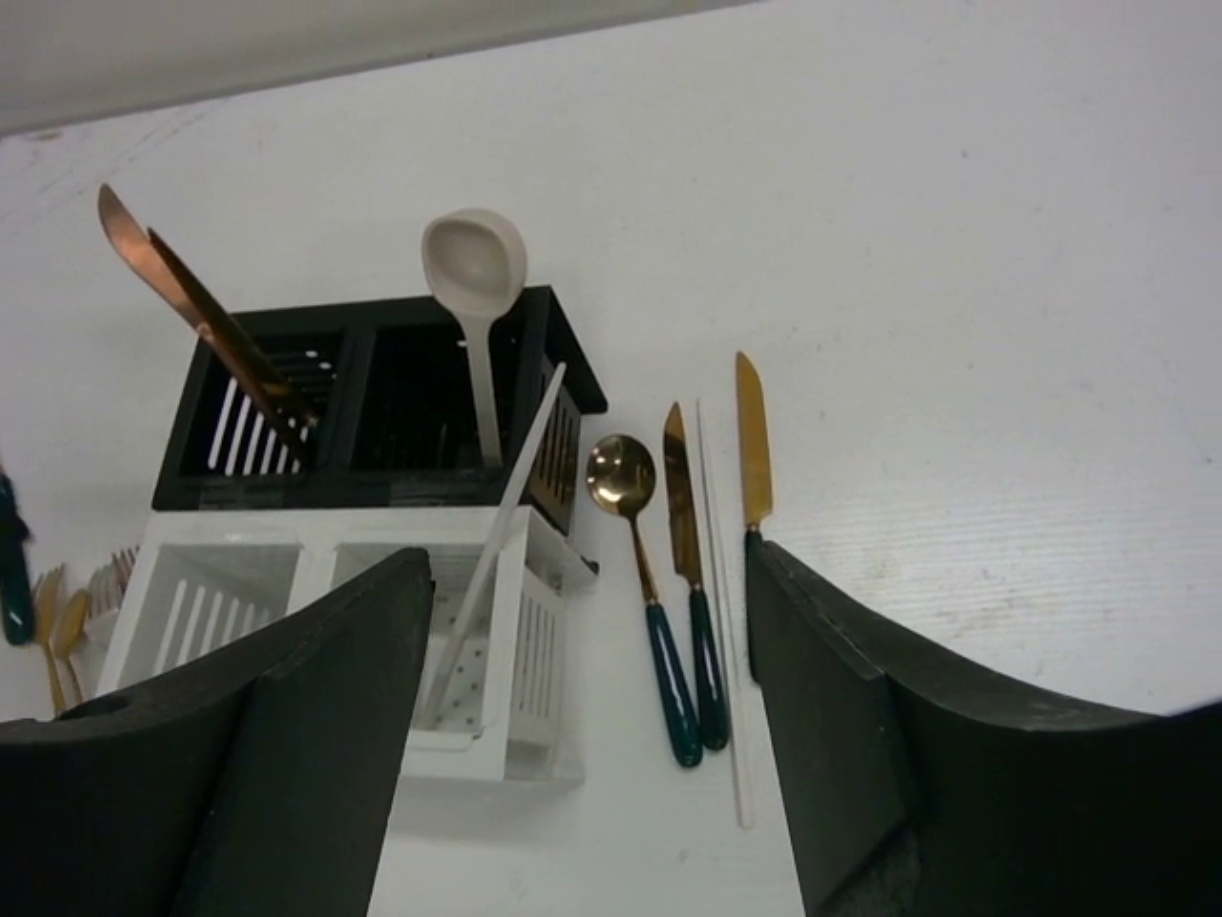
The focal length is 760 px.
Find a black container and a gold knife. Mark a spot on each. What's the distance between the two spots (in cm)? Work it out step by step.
Black container: pixel (379, 367), depth ≈ 35.8 cm
Gold knife: pixel (684, 539), depth ≈ 42.2 cm
Difference across the image ≈ 17.5 cm
Depth difference = 42.2 - 35.8 = 6.4 cm
Straight-line distance = √(difference across the image² + depth difference²) = √(17.5² + 6.4²) = 18.6 cm
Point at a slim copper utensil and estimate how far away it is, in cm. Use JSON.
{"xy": [146, 253], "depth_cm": 34.6}
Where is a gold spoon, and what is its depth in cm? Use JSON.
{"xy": [621, 476], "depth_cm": 43.4}
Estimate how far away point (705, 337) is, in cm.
46.9
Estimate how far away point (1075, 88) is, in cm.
48.1
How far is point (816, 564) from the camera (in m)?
0.404
